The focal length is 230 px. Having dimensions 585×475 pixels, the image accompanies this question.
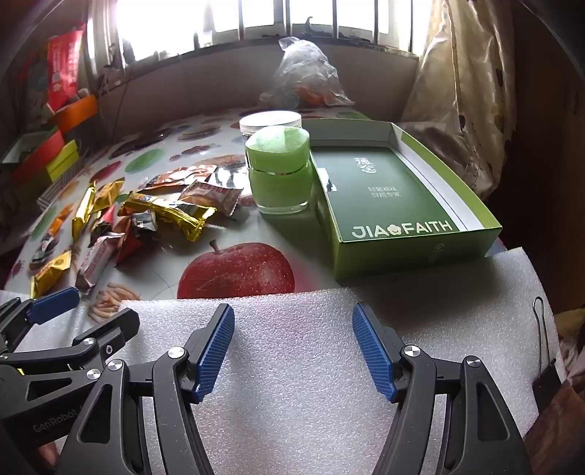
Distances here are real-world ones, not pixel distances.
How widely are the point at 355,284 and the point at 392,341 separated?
65mm

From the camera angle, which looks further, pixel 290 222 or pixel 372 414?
pixel 290 222

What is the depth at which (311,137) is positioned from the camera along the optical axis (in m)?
0.30

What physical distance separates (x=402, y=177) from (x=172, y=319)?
264mm

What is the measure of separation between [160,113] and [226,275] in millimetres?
696

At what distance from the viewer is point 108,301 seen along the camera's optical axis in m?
0.14

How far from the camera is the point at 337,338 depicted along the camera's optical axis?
4.47 inches

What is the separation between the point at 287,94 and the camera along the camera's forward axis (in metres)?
0.47

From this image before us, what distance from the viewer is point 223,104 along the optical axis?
1.842ft

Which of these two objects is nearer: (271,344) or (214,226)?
(271,344)

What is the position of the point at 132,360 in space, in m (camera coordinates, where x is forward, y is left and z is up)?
(0.103, 0.100, -0.070)

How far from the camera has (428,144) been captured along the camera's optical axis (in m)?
0.50

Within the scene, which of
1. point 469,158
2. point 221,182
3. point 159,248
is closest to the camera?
point 159,248

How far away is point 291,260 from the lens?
6.27 inches

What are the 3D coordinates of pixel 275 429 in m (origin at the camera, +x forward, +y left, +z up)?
(0.082, 0.007, -0.086)

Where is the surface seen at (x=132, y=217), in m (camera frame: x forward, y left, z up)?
(0.158, 0.137, 0.027)

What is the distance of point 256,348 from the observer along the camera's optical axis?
0.11m

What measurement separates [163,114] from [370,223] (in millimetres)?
719

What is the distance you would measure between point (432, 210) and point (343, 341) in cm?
15.9

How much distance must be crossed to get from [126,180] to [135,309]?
0.26 m

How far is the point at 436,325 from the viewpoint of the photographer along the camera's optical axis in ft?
0.36

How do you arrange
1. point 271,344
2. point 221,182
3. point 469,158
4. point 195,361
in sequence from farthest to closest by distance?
point 469,158 → point 221,182 → point 271,344 → point 195,361

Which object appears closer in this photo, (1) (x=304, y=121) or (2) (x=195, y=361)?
(2) (x=195, y=361)
